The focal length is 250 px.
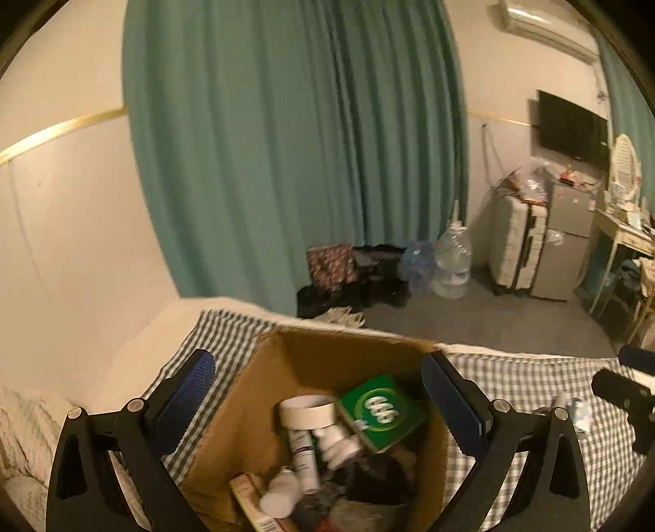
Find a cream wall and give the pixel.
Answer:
(82,225)

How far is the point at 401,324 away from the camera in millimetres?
1276

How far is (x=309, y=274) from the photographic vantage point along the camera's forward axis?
1545 millimetres

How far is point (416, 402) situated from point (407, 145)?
1.757m

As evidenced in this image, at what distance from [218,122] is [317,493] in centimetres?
95.5

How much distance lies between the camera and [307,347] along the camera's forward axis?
30.8 centimetres

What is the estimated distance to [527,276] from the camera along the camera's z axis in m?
1.179

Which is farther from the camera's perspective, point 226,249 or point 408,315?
point 408,315

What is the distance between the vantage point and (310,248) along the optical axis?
5.068 ft

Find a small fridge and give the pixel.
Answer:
(569, 237)

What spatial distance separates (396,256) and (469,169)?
0.878 meters

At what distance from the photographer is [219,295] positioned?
83.5cm

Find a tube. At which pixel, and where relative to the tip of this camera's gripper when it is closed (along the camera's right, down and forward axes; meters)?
(305, 458), offset (-0.014, 0.173, 0.109)

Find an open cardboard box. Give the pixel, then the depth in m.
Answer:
(246, 409), 0.246 m

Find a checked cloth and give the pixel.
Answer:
(532, 389)

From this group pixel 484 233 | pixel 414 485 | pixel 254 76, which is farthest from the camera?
pixel 484 233

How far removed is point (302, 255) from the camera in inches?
54.65

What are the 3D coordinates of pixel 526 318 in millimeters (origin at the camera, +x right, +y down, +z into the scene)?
(1256, 234, 1117)

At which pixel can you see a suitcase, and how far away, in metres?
(516, 246), 1.133 metres

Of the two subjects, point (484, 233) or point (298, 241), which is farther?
point (484, 233)

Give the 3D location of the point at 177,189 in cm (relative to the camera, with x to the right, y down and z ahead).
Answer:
(-41.5, -26.8, 62.8)

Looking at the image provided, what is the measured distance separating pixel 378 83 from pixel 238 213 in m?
1.439

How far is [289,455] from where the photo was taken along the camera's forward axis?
0.914 ft
